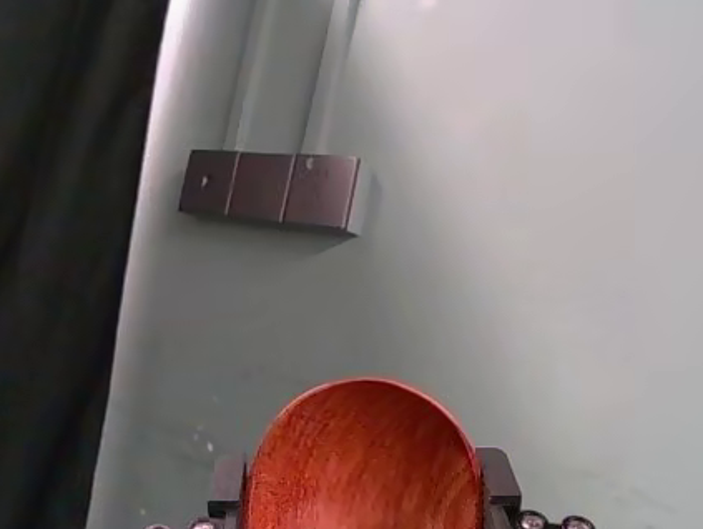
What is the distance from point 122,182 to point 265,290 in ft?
0.852

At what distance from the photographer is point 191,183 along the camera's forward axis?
864mm

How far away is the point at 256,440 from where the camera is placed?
0.802 m

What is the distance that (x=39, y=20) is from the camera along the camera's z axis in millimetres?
816

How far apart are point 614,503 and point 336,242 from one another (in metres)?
0.396

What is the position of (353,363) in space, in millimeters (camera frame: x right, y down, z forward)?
(1, 113, 758)

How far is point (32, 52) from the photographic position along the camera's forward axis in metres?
0.809

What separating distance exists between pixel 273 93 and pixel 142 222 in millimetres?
259

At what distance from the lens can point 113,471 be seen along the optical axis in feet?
2.960

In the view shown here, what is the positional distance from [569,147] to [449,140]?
5.19 inches

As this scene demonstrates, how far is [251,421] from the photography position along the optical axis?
0.809 meters

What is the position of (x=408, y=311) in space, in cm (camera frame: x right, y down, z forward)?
(6.2, 5.2, 73.8)

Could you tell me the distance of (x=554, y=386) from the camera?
65.8cm

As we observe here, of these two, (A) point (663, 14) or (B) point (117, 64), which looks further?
(B) point (117, 64)

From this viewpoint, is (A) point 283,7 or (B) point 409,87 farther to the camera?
(A) point 283,7

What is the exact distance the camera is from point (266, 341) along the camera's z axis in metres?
0.816

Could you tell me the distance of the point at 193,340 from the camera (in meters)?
0.870

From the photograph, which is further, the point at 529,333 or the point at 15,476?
the point at 15,476

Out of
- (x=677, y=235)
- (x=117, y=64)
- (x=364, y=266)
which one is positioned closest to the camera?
(x=677, y=235)

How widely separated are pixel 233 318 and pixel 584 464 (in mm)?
442

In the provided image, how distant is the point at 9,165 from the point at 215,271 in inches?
11.53

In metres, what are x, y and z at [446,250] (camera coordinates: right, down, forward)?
(0.104, -0.016, 0.730)

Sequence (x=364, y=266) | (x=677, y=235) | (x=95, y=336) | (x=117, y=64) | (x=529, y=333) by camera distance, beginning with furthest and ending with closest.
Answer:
(x=117, y=64), (x=95, y=336), (x=364, y=266), (x=529, y=333), (x=677, y=235)
